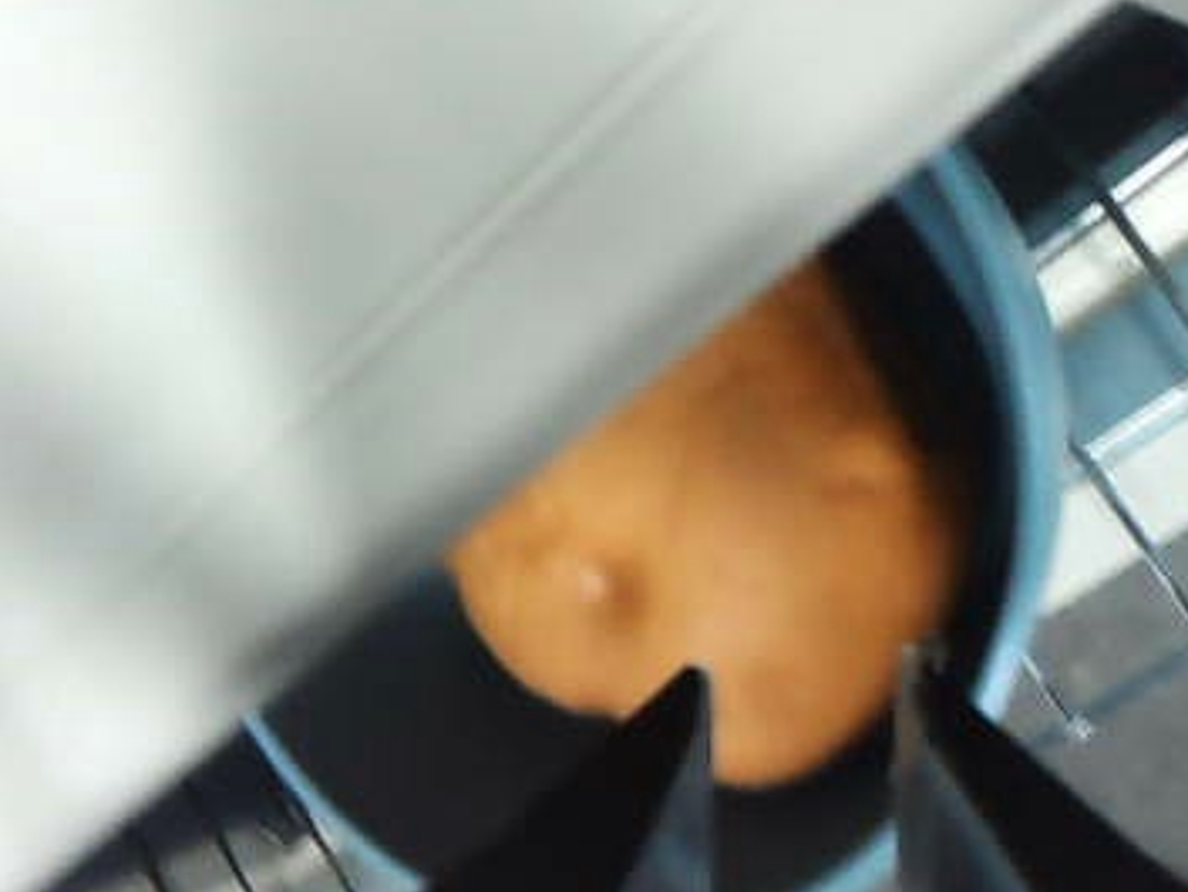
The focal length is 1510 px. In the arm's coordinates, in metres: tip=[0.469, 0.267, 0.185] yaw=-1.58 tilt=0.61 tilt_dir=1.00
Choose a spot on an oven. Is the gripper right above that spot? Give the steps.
Oven: pixel (223, 45)
Where the gripper would land: (974, 637)
Gap right in the picture ≈ -0.014 m
Gap up in the picture ≈ 0.050 m
Picture right, in the arm's axes = (cos(yaw), sin(yaw)) = (cos(-1.58), sin(-1.58)) = (-0.009, -1.000)
Picture up, in the arm's axes = (-sin(yaw), cos(yaw)) = (1.000, -0.009)
Move = gap right · picture right + gap up · picture up = -0.014 · (-0.009, -1.000) + 0.050 · (1.000, -0.009) = (0.050, 0.014) m
Goal = tip + move = (0.469, 0.267) + (0.050, 0.014) = (0.519, 0.281) m
Length of the move = √(0.050² + 0.014²) = 0.052 m
Lined up (within 0.02 m)? 0.052 ≥ 0.02, so no
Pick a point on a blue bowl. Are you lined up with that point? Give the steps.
Blue bowl: pixel (1024, 415)
Where the gripper would land: (974, 637)
Gap right in the picture ≈ 0.005 m
Gap up in the picture ≈ 0.024 m
Picture right, in the arm's axes = (cos(yaw), sin(yaw)) = (cos(-1.58), sin(-1.58)) = (-0.009, -1.000)
Picture up, in the arm's axes = (-sin(yaw), cos(yaw)) = (1.000, -0.009)
Move = gap right · picture right + gap up · picture up = 0.005 · (-0.009, -1.000) + 0.024 · (1.000, -0.009) = (0.024, -0.005) m
Goal = tip + move = (0.469, 0.267) + (0.024, -0.005) = (0.493, 0.262) m
Length of the move = √(0.024² + (-0.005)²) = 0.025 m
Lined up (within 0.02 m)? 0.025 ≥ 0.02, so no
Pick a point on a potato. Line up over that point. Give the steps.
Potato: pixel (728, 530)
Where the gripper would land: (974, 637)
Gap right in the picture ≈ -0.026 m
Gap up in the picture ≈ 0.010 m
Picture right, in the arm's axes = (cos(yaw), sin(yaw)) = (cos(-1.58), sin(-1.58)) = (-0.009, -1.000)
Picture up, in the arm's axes = (-sin(yaw), cos(yaw)) = (1.000, -0.009)
Move = gap right · picture right + gap up · picture up = -0.026 · (-0.009, -1.000) + 0.010 · (1.000, -0.009) = (0.010, 0.026) m
Goal = tip + move = (0.469, 0.267) + (0.010, 0.026) = (0.479, 0.293) m
Length of the move = √(0.010² + 0.026²) = 0.028 m
Already lined up (within 0.02 m)? 0.028 ≥ 0.02, so no
